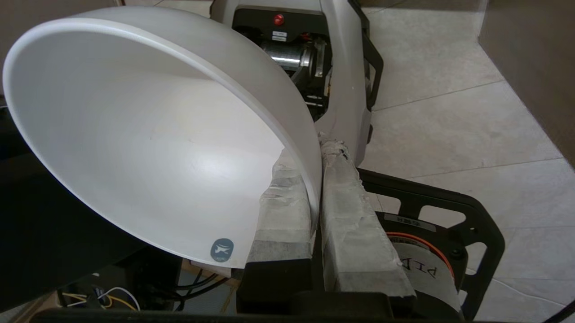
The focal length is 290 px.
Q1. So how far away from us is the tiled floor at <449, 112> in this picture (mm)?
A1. about 1030 mm

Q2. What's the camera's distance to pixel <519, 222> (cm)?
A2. about 119.7 cm

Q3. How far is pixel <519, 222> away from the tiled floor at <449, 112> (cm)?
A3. about 60.5 cm

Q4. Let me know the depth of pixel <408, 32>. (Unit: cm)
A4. about 93.1 cm

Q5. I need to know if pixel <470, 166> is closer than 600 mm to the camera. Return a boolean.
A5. false

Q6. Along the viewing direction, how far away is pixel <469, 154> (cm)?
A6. about 109.2 cm

